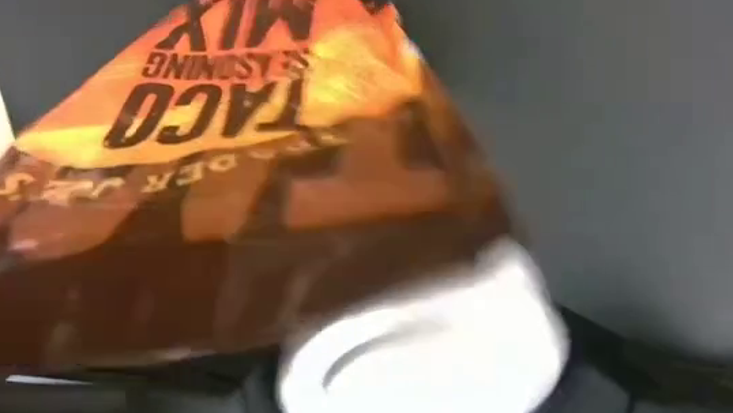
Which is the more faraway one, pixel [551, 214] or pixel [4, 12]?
pixel [551, 214]
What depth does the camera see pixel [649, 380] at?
5.9 cm
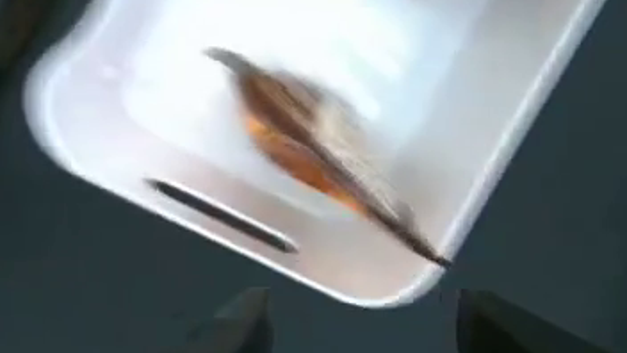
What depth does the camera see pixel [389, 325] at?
28.2 cm
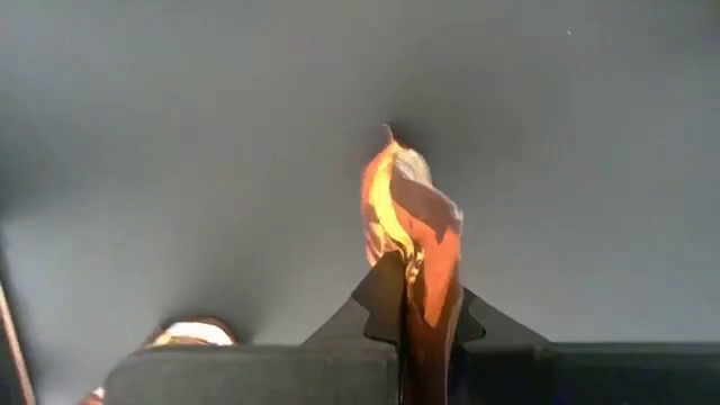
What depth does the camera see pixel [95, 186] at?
19.3 cm
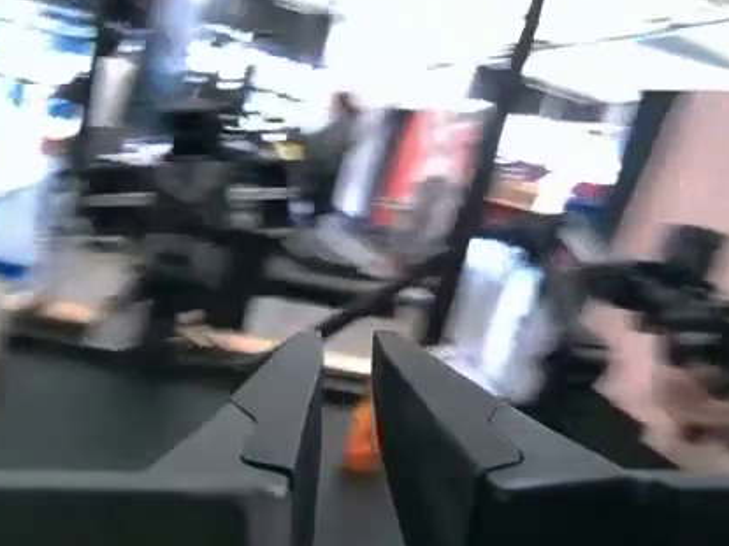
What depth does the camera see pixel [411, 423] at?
8.1 cm
